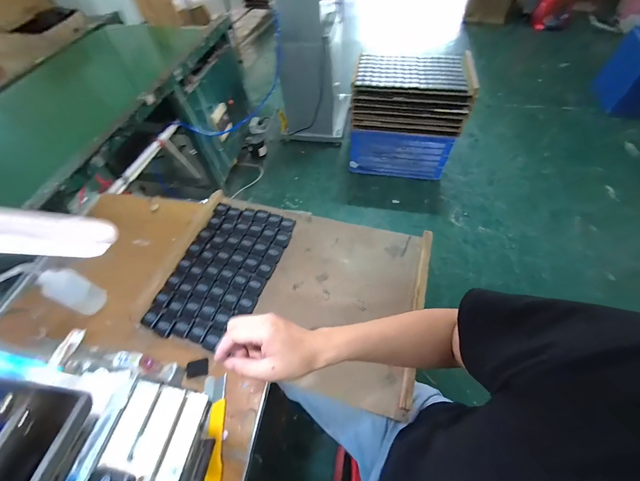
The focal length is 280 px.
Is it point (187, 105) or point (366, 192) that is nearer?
point (187, 105)

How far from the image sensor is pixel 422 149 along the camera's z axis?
1631 mm

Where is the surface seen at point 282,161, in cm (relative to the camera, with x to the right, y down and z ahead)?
(-26.2, -55.0, 195.4)

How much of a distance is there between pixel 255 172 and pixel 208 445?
1.653 metres

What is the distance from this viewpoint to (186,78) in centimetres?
121.7

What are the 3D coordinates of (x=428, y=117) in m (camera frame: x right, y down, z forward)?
(0.563, -0.639, 1.462)

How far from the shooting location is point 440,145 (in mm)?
1579

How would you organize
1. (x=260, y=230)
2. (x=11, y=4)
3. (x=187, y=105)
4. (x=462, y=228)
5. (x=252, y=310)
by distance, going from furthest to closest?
(x=11, y=4) → (x=462, y=228) → (x=187, y=105) → (x=260, y=230) → (x=252, y=310)

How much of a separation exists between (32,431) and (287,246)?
1.852 ft

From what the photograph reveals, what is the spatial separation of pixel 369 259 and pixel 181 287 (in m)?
0.442

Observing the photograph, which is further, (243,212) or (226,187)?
(226,187)

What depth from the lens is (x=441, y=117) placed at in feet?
4.717

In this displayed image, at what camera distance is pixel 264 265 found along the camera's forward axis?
2.213 ft

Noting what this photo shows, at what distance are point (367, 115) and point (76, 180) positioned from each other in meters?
1.293

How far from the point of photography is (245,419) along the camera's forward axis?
518 millimetres

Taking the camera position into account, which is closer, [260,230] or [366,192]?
[260,230]

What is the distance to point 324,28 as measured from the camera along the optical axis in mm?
1460

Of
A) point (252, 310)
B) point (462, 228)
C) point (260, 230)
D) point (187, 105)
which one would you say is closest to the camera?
point (252, 310)

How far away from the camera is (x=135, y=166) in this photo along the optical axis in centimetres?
108.8

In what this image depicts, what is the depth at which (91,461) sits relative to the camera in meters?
0.309

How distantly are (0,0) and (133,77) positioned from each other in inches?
27.54

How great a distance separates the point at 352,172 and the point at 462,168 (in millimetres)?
721

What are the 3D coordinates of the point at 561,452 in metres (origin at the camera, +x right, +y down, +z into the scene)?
(0.159, 0.139, 0.185)
